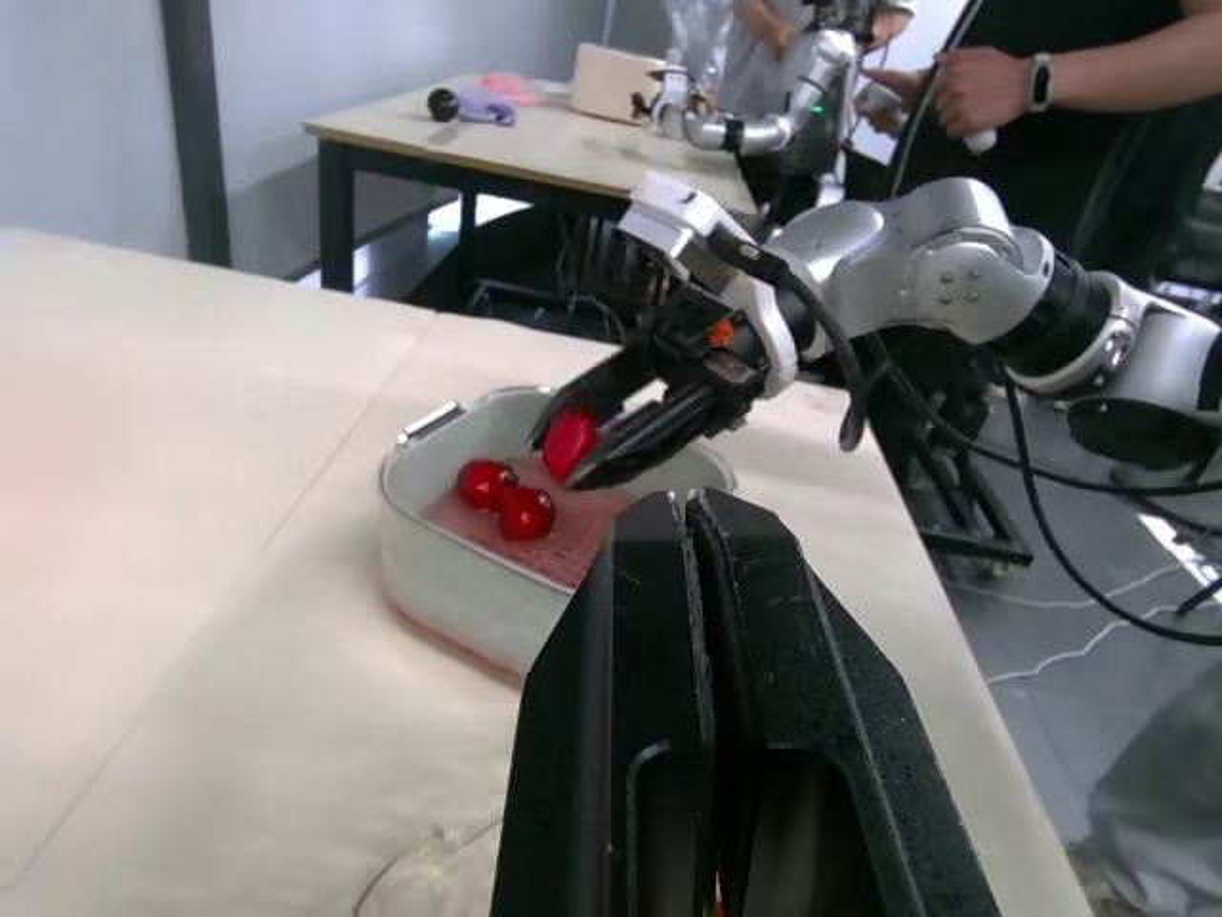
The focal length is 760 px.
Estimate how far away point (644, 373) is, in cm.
33.6
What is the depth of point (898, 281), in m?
0.335
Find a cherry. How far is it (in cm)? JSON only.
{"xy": [482, 482], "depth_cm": 38.5}
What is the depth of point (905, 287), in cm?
33.5
